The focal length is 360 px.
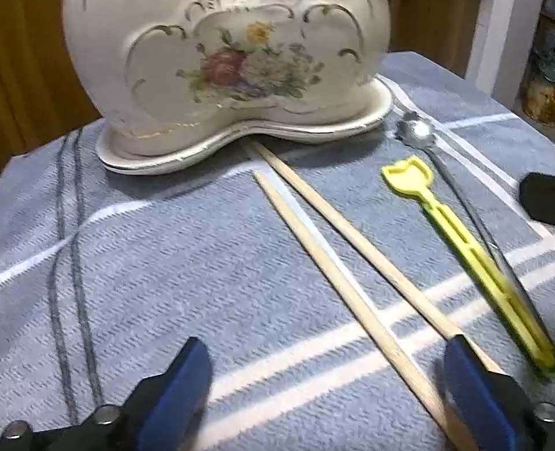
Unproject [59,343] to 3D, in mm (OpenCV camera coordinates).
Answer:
(-102, 50, 134)

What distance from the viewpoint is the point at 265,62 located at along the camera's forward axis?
0.521 feet

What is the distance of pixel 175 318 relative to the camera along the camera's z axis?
14.1cm

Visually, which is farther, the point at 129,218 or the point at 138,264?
the point at 129,218

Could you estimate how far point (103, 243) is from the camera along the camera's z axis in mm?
172

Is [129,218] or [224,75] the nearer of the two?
[224,75]

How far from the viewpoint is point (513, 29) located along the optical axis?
0.813 m

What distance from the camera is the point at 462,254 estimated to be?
0.144 meters

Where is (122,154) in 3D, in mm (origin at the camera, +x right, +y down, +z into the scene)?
(-89, -41, 187)

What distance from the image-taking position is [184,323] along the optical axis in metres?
0.139

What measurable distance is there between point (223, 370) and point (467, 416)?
0.087 meters

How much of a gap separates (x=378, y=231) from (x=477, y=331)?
66 mm

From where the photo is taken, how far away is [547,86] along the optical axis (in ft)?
3.439

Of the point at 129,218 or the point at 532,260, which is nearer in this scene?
the point at 532,260

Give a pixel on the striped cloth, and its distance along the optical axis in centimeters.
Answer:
(213, 277), 15.3 centimeters

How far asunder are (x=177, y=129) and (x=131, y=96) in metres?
0.033

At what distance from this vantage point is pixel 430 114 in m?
0.236

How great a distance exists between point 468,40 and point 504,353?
1.148m
